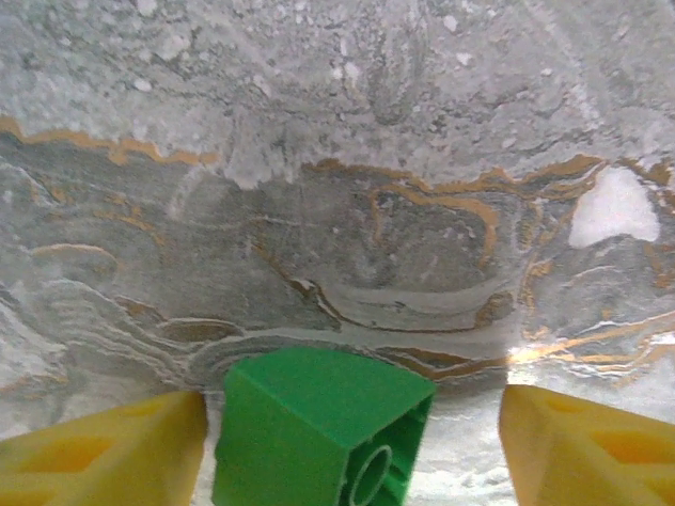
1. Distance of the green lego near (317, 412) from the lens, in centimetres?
Around 7.0 cm
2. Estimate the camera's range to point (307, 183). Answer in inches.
Around 3.3 in
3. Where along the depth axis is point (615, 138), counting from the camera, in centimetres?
Around 8.7 cm
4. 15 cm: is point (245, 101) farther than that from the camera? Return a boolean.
False
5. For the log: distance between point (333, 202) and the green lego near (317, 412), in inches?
Around 1.6 in
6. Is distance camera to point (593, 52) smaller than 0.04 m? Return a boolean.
False
